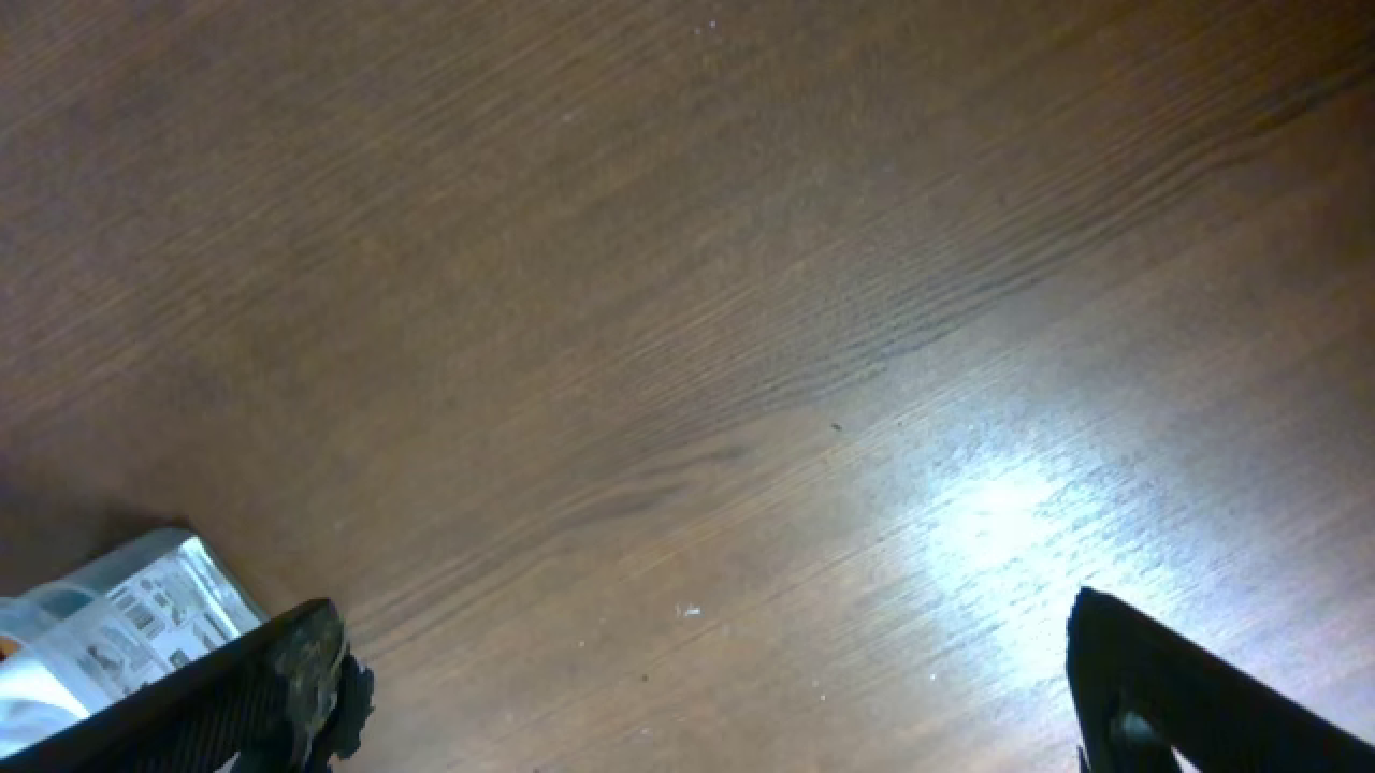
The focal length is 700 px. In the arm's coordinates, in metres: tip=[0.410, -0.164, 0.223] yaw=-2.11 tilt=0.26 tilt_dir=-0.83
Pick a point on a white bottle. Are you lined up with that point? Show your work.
White bottle: at (117, 623)
Where the gripper would land: (647, 369)
Gap right in the image ≈ -0.197 m
Gap up in the image ≈ -0.082 m
Image right, in the arm's axes = (cos(yaw), sin(yaw)) = (cos(-2.11), sin(-2.11)) = (-0.513, -0.858)
Image up, in the arm's axes = (-sin(yaw), cos(yaw)) = (0.858, -0.513)
Move = gap right × image right + gap up × image up = -0.197 × (-0.513, -0.858) + (-0.082) × (0.858, -0.513) = (0.031, 0.211) m
Goal = tip + move = (0.410, -0.164) + (0.031, 0.211) = (0.441, 0.047) m
Distance to move = √(0.031² + 0.211²) = 0.213 m
Lined up (within 0.02 m)? 0.213 ≥ 0.02, so no
